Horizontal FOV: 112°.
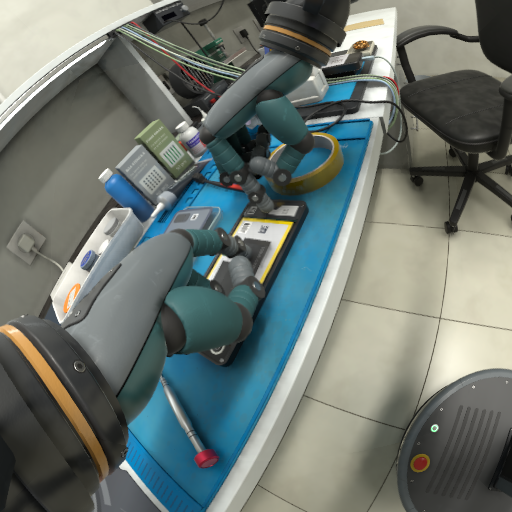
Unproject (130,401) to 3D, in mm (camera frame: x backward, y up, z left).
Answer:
(-64, -44, 38)

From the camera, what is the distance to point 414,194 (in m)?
1.04

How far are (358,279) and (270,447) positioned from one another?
0.91 metres

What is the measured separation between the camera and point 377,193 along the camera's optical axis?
3.794 ft

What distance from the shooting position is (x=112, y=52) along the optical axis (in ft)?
1.56

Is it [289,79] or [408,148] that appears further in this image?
[408,148]

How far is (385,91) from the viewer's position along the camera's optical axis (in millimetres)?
303

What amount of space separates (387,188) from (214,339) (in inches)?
50.50

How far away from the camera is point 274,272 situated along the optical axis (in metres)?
0.21

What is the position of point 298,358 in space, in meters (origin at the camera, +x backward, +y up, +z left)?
(-0.168, -0.070, -0.029)

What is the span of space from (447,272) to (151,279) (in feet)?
3.36

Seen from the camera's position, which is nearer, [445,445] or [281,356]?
[281,356]

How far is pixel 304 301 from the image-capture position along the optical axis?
18.8cm

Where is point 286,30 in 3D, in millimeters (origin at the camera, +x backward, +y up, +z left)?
(-135, 159, -22)

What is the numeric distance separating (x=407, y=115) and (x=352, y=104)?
1.02 m

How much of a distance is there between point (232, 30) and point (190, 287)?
1308mm

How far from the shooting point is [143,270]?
0.318ft

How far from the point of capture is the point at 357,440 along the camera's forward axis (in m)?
0.64

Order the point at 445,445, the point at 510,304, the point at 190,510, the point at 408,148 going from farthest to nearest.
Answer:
1. the point at 408,148
2. the point at 510,304
3. the point at 445,445
4. the point at 190,510

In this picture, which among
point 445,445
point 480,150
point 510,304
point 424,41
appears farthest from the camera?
point 424,41

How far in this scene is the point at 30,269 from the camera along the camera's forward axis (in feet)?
1.63

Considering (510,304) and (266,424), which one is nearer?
(266,424)

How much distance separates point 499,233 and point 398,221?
1.531ft
